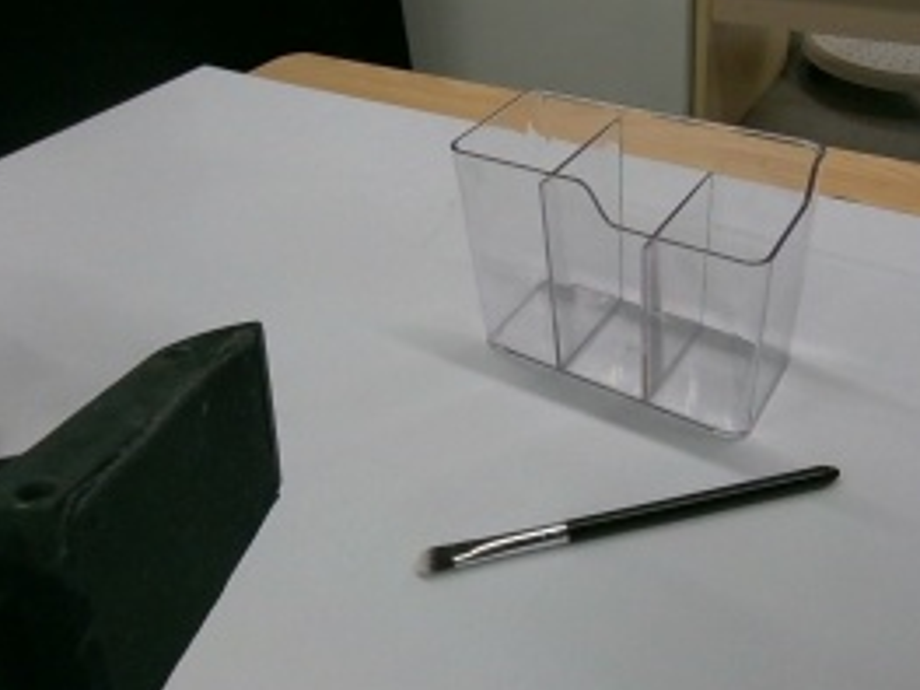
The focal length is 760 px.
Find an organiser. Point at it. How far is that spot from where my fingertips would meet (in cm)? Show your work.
Where the fingertips would meet: pixel (611, 348), depth ~ 11.2 cm
Organiser: pixel (638, 208), depth ~ 32.3 cm
Ahead = object depth - fingertip depth = 32.3 - 11.2 = 21.1 cm
Right of the fingertips ~ 2.8 cm
Down from the fingertips ~ -4.7 cm
Distance = sqrt(ahead**2 + right**2 + down**2) = sqrt(21.1**2 + 2.8**2 + (-4.7)**2) = 21.8 cm
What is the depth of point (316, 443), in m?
0.31
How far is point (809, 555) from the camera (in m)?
0.26
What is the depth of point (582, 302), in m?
0.30
